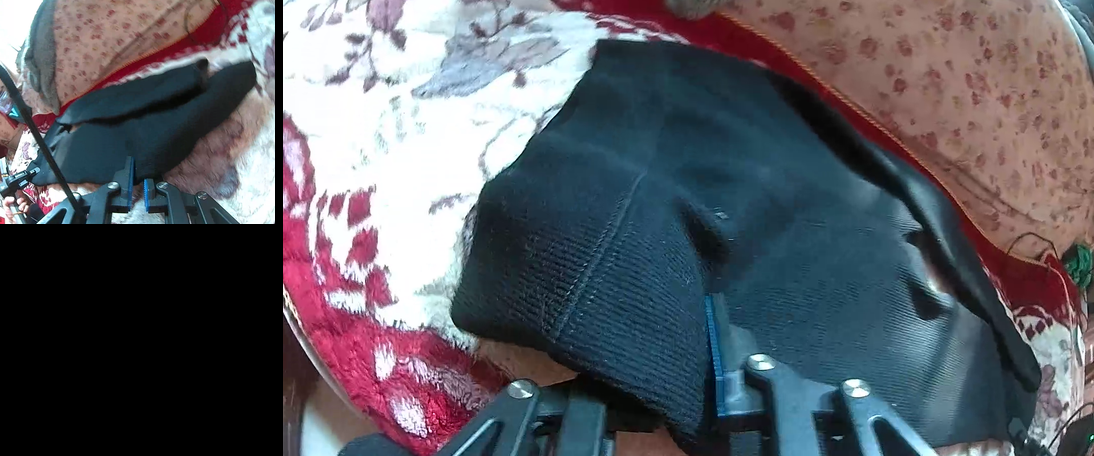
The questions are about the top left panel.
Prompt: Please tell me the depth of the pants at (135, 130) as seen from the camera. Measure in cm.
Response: 15.1cm

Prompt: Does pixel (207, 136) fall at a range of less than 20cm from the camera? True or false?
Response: True

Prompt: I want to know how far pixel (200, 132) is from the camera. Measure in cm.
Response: 11.0cm

